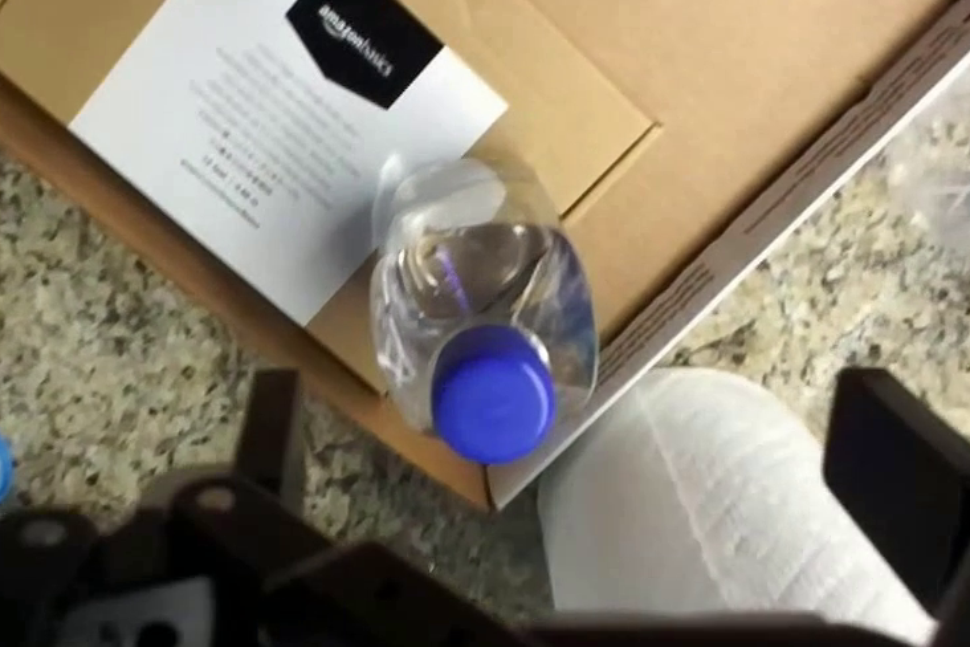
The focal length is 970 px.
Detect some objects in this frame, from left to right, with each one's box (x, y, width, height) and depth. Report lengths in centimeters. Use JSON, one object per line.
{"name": "clear plastic bottle", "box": [371, 155, 228, 309], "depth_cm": 24.6}
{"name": "white paper towel roll", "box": [539, 369, 394, 275], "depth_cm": 34.6}

